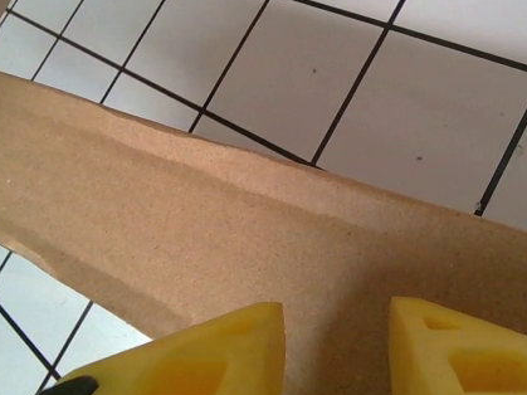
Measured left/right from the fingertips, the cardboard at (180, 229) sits 1.6 inches to the left.
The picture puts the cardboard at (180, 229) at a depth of 5.1 inches.
